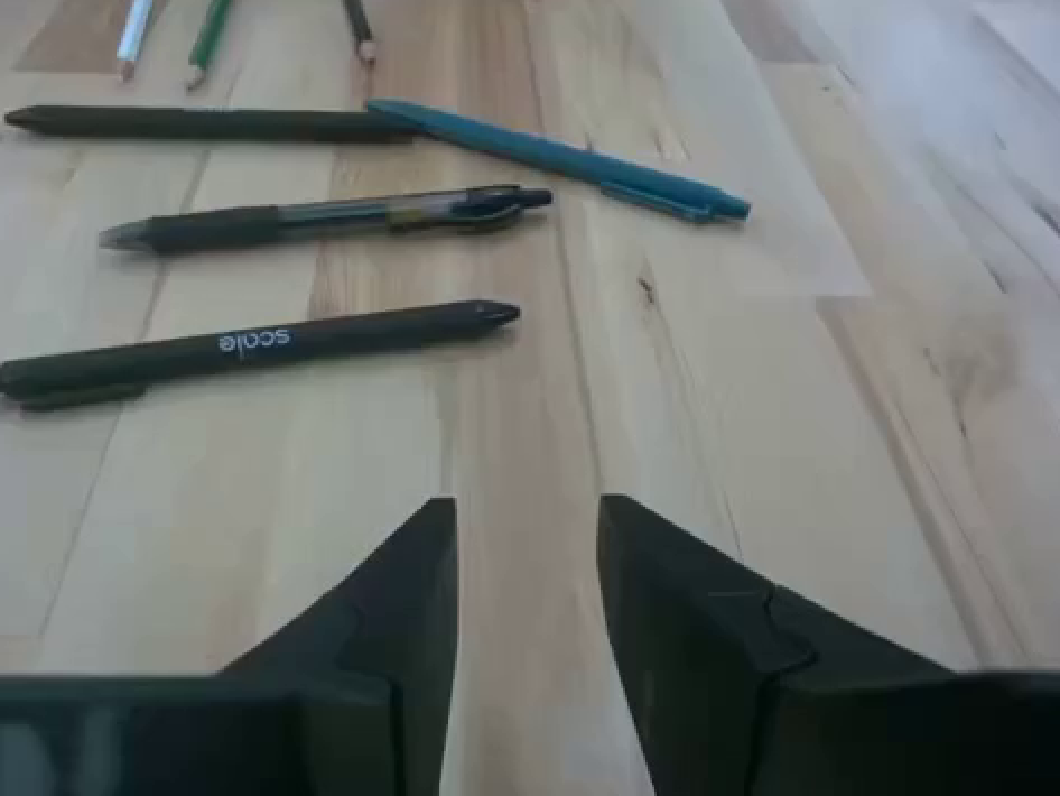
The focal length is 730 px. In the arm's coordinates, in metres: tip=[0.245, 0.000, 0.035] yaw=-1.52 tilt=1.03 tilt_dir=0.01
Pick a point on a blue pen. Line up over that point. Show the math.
Blue pen: at (633, 182)
Where the gripper would land: (491, 647)
Gap right in the image ~ 0.053 m
Gap up in the image ~ 0.159 m
Image right, in the arm's axes = (cos(yaw), sin(yaw)) = (cos(-1.52), sin(-1.52)) = (0.051, -0.999)
Image up, in the arm's axes = (-sin(yaw), cos(yaw)) = (0.999, 0.051)
Move = gap right * image right + gap up * image up = 0.053 * (0.051, -0.999) + 0.159 * (0.999, 0.051) = (0.162, -0.045) m
Target = tip + move = (0.245, 0.000) + (0.162, -0.045) = (0.407, -0.045) m
Distance to move = sqrt(0.162**2 + (-0.045)**2) = 0.168 m
Already lined up (within 0.02 m)? 0.168 >= 0.02, so no
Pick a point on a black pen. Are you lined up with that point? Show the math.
Black pen: at (66, 380)
Where the gripper would land: (491, 647)
Gap right in the image ~ -0.107 m
Gap up in the image ~ 0.064 m
Image right, in the arm's axes = (cos(yaw), sin(yaw)) = (cos(-1.52), sin(-1.52)) = (0.051, -0.999)
Image up, in the arm's axes = (-sin(yaw), cos(yaw)) = (0.999, 0.051)
Move = gap right * image right + gap up * image up = -0.107 * (0.051, -0.999) + 0.064 * (0.999, 0.051) = (0.058, 0.110) m
Target = tip + move = (0.245, 0.000) + (0.058, 0.110) = (0.303, 0.110) m
Distance to move = sqrt(0.058**2 + 0.110**2) = 0.124 m
Lined up (within 0.02 m)? 0.124 >= 0.02, so no
